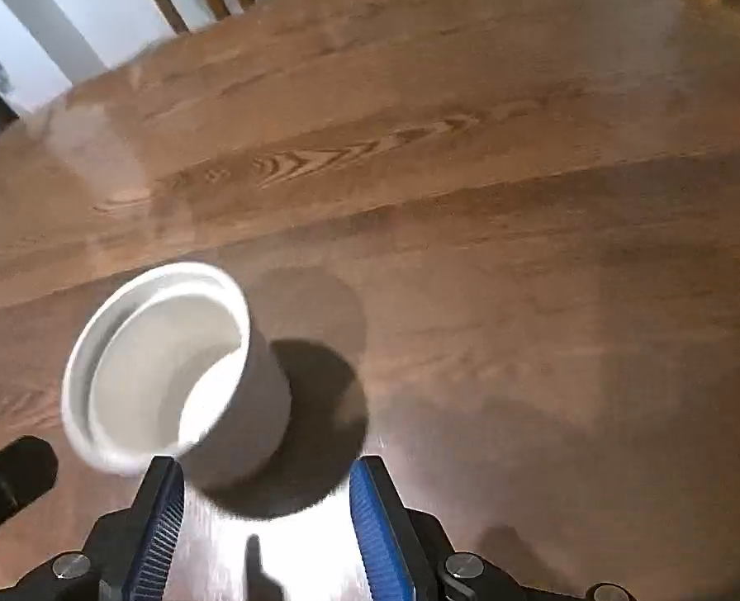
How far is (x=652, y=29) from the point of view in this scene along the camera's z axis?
30.4 centimetres

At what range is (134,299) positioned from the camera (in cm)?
19.6

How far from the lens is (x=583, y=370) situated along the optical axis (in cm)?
19.9

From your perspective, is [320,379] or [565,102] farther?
[565,102]

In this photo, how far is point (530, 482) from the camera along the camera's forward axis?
0.181 meters

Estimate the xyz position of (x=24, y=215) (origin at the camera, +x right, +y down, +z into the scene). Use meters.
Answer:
(-0.308, -0.084, 0.381)

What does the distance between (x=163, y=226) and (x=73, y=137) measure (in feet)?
0.753

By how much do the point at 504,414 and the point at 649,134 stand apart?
0.617 feet

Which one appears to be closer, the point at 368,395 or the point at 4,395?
the point at 368,395

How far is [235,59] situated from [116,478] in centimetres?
36.1

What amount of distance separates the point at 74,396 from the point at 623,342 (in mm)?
228

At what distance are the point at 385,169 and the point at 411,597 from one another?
245 mm

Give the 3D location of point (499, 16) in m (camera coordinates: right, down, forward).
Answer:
(0.110, -0.219, 0.346)

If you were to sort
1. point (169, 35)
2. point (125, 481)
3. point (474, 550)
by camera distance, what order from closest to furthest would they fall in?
point (474, 550) < point (125, 481) < point (169, 35)

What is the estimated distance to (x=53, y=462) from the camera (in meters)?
0.128

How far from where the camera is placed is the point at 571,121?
272 mm

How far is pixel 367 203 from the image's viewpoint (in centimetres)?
27.4

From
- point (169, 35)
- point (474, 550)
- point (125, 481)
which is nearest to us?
point (474, 550)

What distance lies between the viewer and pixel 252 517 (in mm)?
198

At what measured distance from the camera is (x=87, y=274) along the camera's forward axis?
12.13 inches

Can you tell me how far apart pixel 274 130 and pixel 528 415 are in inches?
9.71

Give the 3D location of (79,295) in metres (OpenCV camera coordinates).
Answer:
(-0.191, -0.006, 0.299)
